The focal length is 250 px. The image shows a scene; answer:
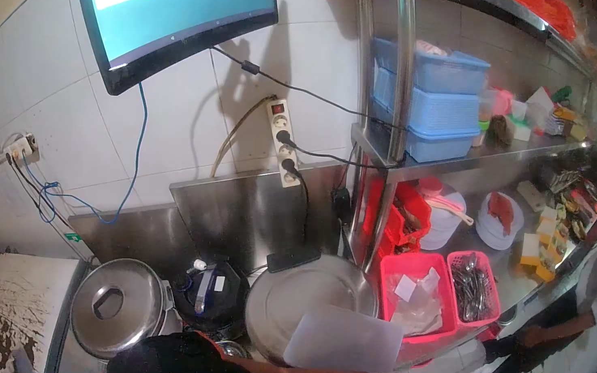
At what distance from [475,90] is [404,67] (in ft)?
0.710

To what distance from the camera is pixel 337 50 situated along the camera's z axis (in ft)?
1.973

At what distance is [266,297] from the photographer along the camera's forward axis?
25.17 inches

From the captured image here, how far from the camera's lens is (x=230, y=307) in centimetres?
78.0

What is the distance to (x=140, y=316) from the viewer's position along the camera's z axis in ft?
2.172

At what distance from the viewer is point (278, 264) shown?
74.8 cm

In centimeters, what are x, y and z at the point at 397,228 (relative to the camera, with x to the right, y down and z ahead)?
(31.2, 12.9, 72.8)

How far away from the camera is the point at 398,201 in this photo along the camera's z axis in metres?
0.931

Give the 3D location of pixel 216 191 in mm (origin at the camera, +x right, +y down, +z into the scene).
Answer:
(-365, 21, 1065)

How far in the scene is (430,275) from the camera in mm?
774

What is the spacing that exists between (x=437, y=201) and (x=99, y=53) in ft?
3.269

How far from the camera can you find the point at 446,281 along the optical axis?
26.22 inches

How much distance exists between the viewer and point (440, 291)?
698mm

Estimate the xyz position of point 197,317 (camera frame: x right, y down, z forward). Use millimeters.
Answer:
(-342, 466, 734)

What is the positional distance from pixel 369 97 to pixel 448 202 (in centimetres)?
49.1

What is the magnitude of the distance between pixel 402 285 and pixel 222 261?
0.663 m
